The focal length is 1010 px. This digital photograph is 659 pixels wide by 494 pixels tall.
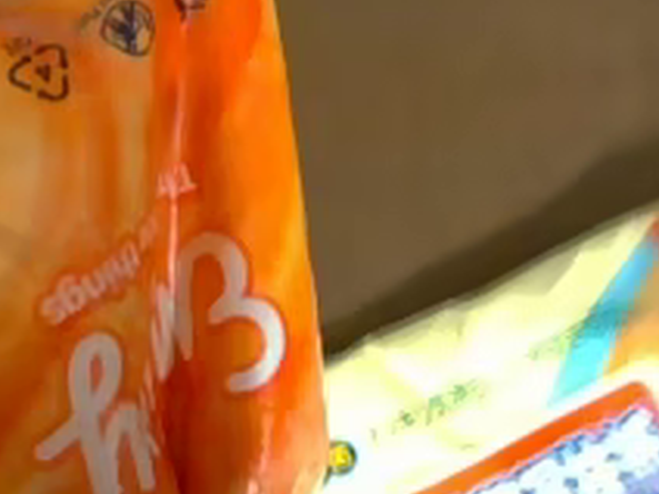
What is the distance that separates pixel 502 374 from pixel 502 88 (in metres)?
0.10

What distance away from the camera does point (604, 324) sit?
1.077ft

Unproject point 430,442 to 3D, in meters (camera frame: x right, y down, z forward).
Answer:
(0.030, 0.061, 0.318)

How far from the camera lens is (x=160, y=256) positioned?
8.0 cm

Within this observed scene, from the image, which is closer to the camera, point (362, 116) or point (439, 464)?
point (439, 464)

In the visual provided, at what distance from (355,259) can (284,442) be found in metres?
0.27

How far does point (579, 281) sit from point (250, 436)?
0.27m

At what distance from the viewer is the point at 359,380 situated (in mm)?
322

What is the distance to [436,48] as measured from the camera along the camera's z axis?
361 mm

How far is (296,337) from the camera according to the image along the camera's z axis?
0.271 ft

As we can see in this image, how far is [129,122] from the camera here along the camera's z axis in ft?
0.26

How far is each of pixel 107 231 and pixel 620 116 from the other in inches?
12.56

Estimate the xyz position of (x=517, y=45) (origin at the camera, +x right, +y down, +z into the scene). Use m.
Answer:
(0.064, -0.070, 0.366)

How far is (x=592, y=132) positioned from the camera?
0.37 m

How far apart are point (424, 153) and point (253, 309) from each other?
28.0 cm

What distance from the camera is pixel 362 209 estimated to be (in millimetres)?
350

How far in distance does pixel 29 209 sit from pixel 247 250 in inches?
0.74

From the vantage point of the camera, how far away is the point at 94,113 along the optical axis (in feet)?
0.26

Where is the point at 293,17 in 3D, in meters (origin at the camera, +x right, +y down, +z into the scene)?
(-0.014, -0.080, 0.354)
